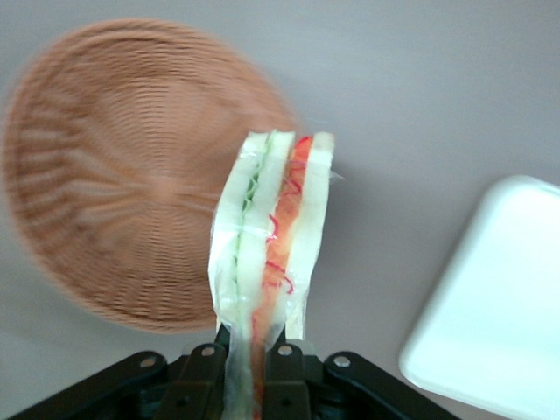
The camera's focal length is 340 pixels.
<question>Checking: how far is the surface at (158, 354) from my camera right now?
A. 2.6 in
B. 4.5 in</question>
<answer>B.</answer>
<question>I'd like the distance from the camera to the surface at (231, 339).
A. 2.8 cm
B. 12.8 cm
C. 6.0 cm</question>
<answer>B.</answer>
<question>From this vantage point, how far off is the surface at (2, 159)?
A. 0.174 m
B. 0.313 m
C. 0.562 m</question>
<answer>B.</answer>
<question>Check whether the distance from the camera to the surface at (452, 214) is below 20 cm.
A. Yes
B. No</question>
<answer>B.</answer>
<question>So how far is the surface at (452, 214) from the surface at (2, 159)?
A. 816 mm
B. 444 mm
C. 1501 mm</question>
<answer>B.</answer>
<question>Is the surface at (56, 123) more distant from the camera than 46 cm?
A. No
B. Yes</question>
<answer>A.</answer>
